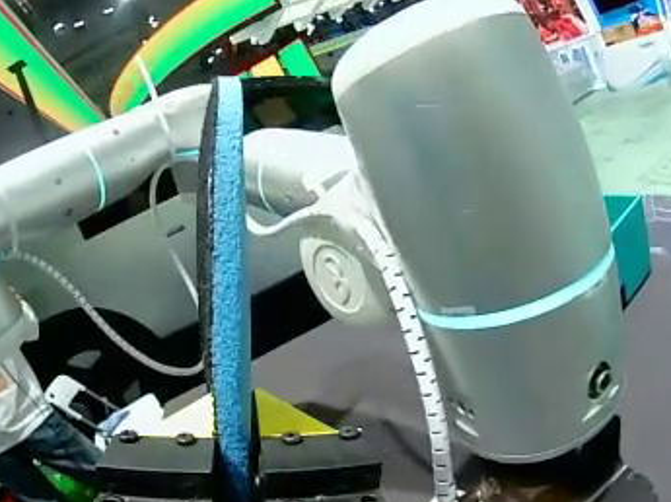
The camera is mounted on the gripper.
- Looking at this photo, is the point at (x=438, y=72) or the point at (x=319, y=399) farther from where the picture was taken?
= point at (x=319, y=399)
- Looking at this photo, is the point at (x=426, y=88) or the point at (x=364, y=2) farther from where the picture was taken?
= point at (x=364, y=2)
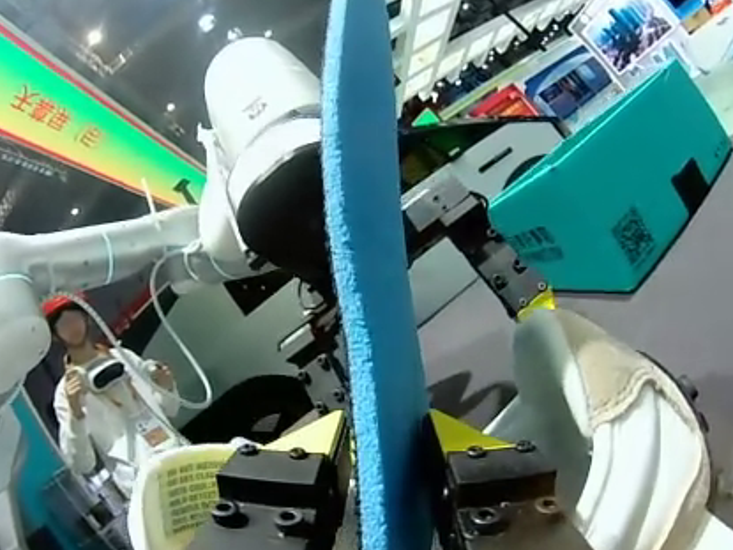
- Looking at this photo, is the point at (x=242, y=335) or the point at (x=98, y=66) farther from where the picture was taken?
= point at (x=98, y=66)
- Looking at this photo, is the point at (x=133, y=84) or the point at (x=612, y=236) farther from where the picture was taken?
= point at (x=133, y=84)
